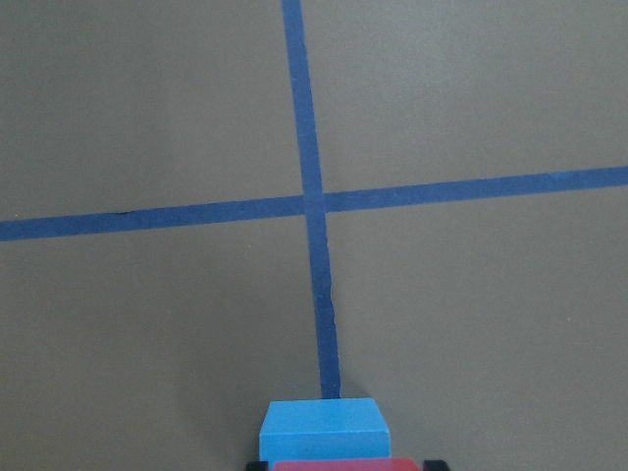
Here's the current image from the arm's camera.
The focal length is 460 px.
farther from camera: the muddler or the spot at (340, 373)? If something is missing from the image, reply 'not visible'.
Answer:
not visible
depth of the blue block
If something is missing from the image, reply 'not visible'.
Answer:
approximately 177 millimeters
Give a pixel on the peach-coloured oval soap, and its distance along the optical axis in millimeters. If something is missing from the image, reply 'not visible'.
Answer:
not visible
Work out how far the spot at (568, 198) is from the camera's viewpoint.
Answer:
approximately 229 millimeters
